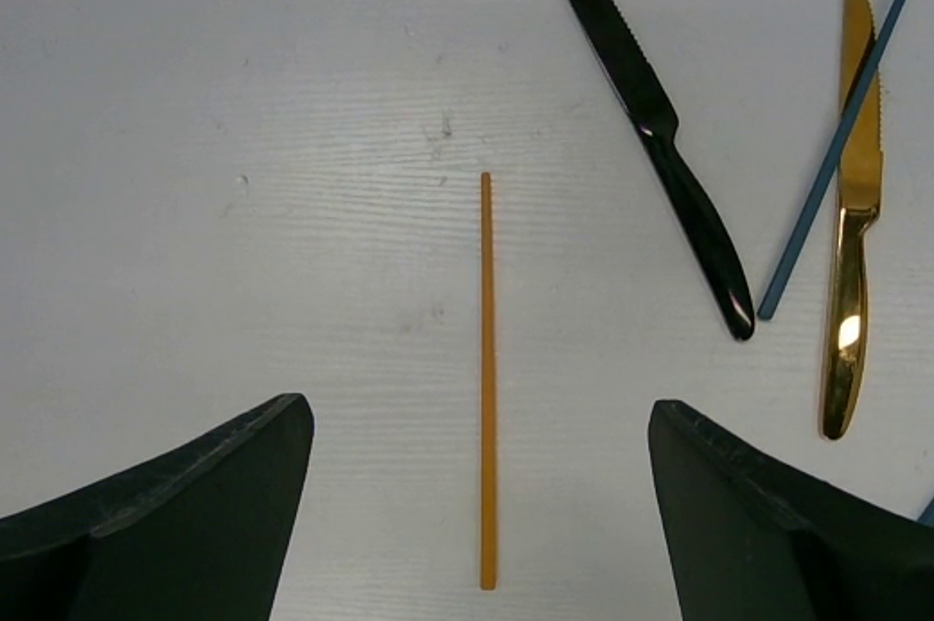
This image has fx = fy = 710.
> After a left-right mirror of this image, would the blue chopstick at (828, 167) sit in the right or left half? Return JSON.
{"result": "left"}
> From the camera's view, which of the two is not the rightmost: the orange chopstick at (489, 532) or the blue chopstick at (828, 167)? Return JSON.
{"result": "the orange chopstick"}
